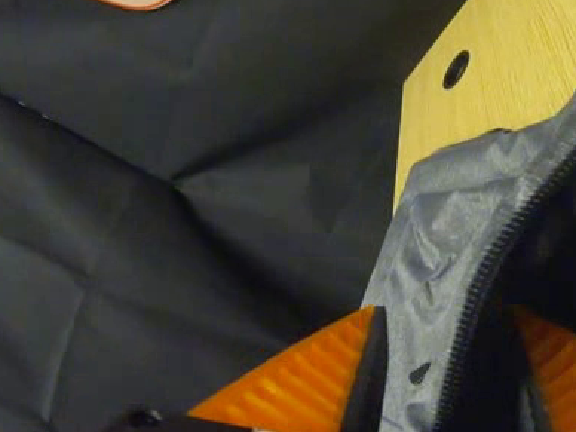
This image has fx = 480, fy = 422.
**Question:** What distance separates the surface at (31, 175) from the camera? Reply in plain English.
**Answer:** The surface at (31, 175) lies at roughly 91.0 cm from the camera.

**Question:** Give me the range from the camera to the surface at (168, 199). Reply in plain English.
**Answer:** From where the picture was taken, the surface at (168, 199) is about 101.1 cm away.

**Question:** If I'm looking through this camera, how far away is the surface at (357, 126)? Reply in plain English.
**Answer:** The estimated depth of the surface at (357, 126) from the camera is 85.5 cm.

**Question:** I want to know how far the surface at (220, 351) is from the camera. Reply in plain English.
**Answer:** Along the camera's viewing axis, the surface at (220, 351) is 83.8 cm out.

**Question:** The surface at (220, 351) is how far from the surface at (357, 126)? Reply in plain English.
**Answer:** The Euclidean distance from the surface at (357, 126) to the surface at (220, 351) measures 53.4 cm.

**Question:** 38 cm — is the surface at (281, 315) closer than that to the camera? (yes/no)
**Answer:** no

